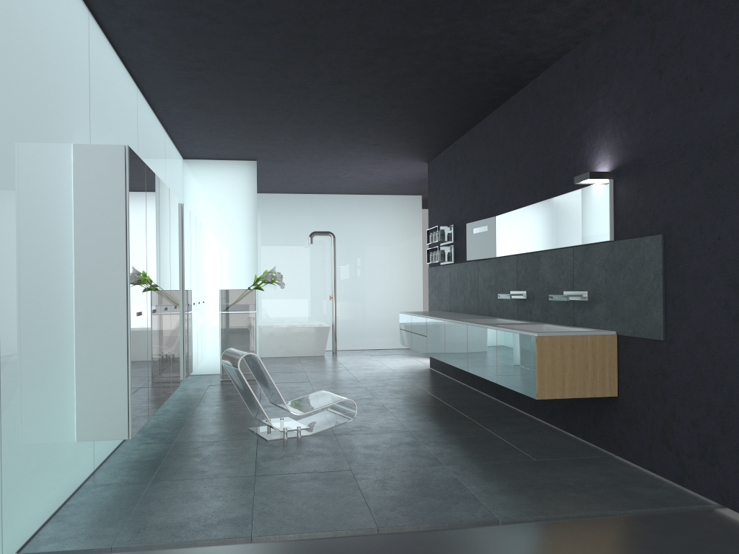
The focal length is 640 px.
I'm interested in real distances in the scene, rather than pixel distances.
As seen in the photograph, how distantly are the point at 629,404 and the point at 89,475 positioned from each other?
443cm

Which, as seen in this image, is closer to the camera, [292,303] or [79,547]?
[79,547]

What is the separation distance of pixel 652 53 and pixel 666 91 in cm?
39

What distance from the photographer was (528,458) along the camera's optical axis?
18.0ft

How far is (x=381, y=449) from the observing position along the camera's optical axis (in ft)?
19.2

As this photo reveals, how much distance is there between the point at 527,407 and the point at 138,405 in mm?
4355

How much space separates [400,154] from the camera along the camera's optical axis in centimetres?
1104

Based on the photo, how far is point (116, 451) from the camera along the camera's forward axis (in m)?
5.87

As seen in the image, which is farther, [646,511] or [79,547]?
[646,511]

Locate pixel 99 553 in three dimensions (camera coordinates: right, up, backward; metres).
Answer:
(-1.54, -1.49, -3.64)

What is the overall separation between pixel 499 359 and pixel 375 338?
31.0 ft

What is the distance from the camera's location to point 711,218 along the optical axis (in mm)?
4311

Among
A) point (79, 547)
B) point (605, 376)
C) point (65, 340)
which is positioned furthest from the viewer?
point (605, 376)

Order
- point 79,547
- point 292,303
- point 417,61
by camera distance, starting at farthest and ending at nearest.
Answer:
point 292,303 > point 417,61 > point 79,547

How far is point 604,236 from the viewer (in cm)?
561

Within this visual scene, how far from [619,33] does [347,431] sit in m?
4.49

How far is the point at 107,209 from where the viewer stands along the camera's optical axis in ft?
15.7

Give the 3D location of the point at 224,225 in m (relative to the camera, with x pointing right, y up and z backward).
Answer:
(-2.54, 1.15, -11.25)

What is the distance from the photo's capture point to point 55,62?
440 cm

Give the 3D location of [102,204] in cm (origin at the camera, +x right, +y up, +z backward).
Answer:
(-199, 65, -478)

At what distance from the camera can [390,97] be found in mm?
7719

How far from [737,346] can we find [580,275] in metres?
2.08

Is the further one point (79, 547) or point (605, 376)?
point (605, 376)
